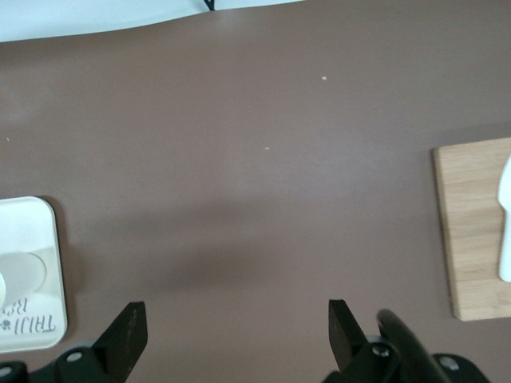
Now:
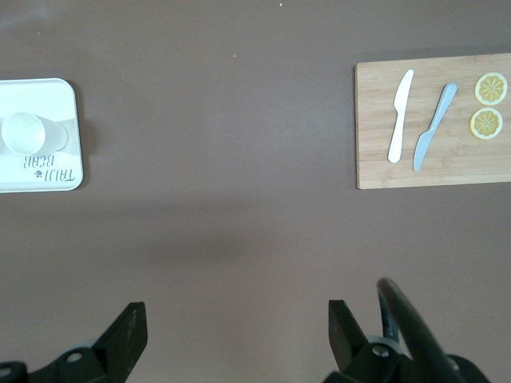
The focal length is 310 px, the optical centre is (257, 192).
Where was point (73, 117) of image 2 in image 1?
[52, 245]
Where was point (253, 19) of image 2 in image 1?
[289, 99]
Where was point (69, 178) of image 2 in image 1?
[47, 327]
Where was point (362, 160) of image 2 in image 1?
[460, 280]
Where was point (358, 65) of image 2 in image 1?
[441, 149]
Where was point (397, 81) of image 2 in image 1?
[498, 168]
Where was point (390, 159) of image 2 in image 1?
[503, 277]
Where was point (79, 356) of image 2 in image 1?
on the gripper
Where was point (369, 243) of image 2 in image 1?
out of view
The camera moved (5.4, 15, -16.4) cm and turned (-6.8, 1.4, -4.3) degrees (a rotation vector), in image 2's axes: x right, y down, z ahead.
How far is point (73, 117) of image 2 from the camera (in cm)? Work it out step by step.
Same point in image 1: (52, 245)
Lens distortion: small
Without the rotation = (52, 245) rotated by (6.8, -1.4, 4.3) degrees = (41, 192)
Disparity in y = 192 - 117 = 75 px
Pixels from centre = 192 - 192 = 0 px
Depth = (focal length * move down - pixels from centre * move ahead) / disparity = (310 * 15 - 0 * (-16.4)) / 75 = (4650 - 0) / 75 = 4650 / 75 = 62.0 cm
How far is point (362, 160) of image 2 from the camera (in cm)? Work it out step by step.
Same point in image 1: (460, 280)
Lens distortion: small
Without the rotation = (460, 280) rotated by (6.8, -1.4, 4.3) degrees = (438, 254)
Disparity in y = 254 - 160 = 94 px
Pixels from centre = 254 - 192 = 62 px
Depth = (focal length * move down - pixels from centre * move ahead) / disparity = (310 * 15 - 62 * (-16.4)) / 94 = (4650 - (-1016.8)) / 94 = 5666.8 / 94 = 60.3 cm
